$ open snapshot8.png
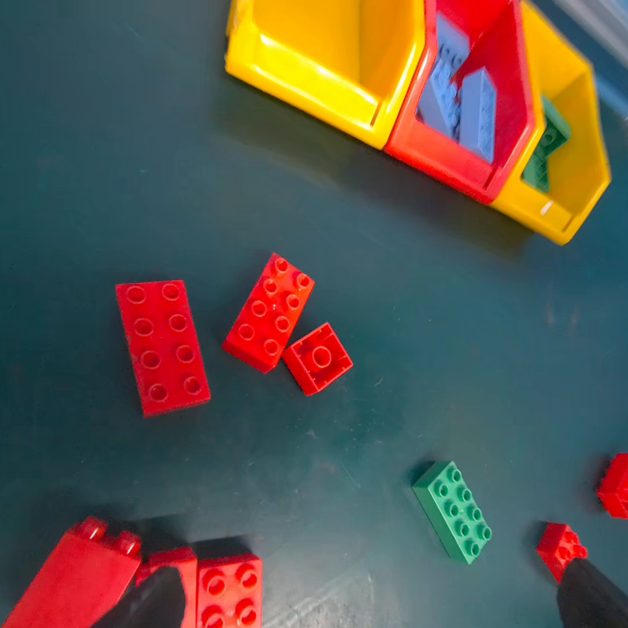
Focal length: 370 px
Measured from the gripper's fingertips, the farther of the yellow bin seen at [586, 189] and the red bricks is the yellow bin.
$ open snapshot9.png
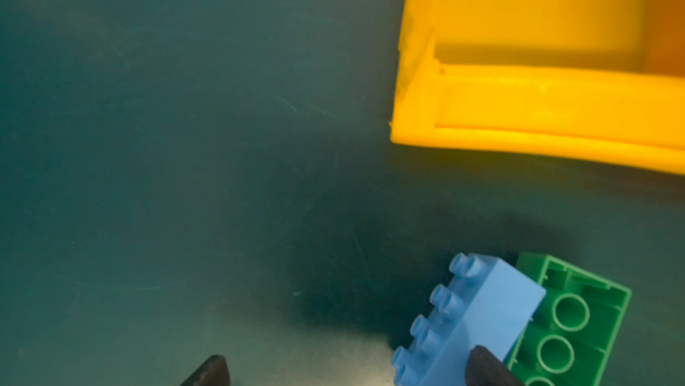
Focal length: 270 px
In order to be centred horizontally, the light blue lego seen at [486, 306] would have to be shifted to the left.
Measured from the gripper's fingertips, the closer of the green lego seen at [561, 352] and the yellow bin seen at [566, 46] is the green lego.
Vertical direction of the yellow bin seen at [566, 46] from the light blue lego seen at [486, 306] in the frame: up
